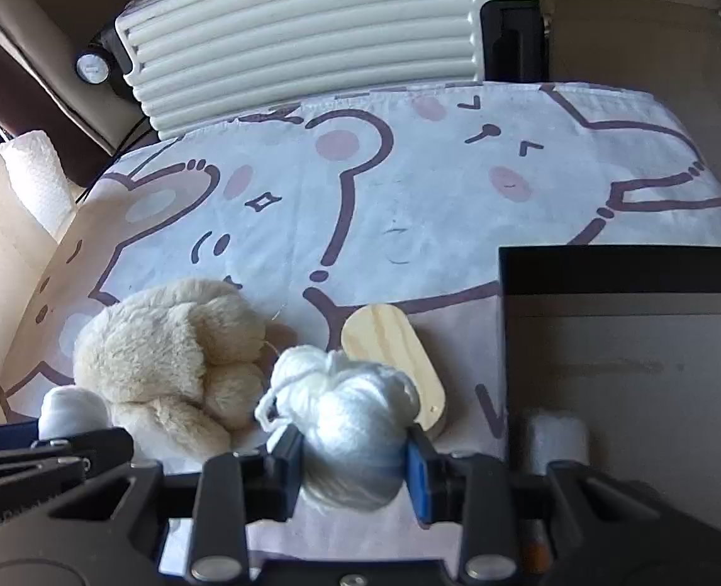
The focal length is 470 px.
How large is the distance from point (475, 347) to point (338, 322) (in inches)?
3.79

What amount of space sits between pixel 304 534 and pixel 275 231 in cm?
24.8

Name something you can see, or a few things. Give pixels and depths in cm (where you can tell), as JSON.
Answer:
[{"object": "oval wooden block", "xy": [399, 355]}, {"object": "white foam roll", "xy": [559, 443], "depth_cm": 20.5}, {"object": "beige furry plush", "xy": [166, 361], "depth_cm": 26.2}, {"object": "open black box", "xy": [657, 374], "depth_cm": 24.8}]

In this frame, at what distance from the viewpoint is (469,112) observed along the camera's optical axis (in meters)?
0.44

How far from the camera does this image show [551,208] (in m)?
0.35

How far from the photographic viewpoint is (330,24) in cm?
43.1

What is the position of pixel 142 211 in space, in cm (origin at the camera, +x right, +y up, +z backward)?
(-24.2, 9.3, -48.0)

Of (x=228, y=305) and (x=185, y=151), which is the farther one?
(x=185, y=151)

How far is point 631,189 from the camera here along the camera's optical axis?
0.34 m

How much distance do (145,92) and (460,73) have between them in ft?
1.23

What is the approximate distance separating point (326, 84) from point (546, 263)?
35.6 cm

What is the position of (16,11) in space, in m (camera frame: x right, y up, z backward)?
(-0.393, 0.333, -0.356)

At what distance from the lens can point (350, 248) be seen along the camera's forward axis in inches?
14.38

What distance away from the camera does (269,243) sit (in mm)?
390

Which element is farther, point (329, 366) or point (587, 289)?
point (587, 289)

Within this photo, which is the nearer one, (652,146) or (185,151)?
(652,146)

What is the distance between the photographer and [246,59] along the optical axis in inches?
18.41

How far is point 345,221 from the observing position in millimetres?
385
